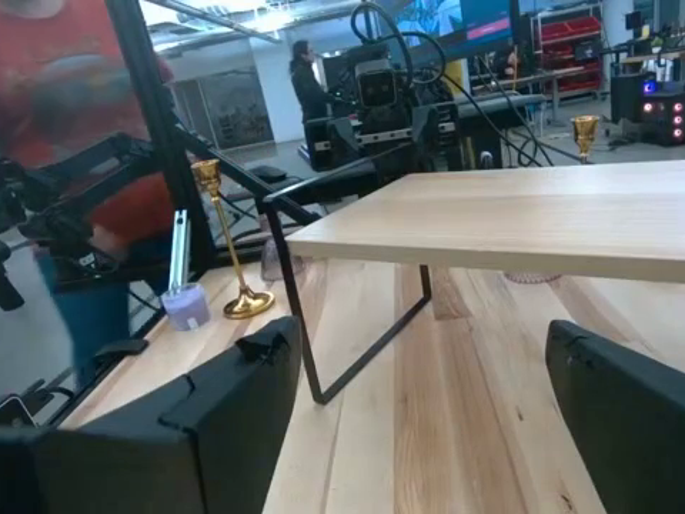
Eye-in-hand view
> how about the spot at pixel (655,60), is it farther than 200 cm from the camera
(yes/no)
Yes
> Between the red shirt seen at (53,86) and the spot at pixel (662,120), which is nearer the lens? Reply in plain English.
I'd say the red shirt seen at (53,86).
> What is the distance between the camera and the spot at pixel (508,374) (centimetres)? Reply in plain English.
I'd say 37.8 cm.
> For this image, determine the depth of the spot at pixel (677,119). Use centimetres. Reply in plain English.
I'd estimate 417.7 cm.
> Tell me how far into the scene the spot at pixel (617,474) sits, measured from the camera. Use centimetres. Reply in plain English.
The camera is 7.6 cm from the spot at pixel (617,474).
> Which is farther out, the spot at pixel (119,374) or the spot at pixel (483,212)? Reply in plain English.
The spot at pixel (119,374).
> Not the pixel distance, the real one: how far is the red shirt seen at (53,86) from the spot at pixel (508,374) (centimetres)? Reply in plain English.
Roughly 81.8 cm.
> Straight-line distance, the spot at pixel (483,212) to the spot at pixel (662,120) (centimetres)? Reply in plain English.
Approximately 511.4 cm.
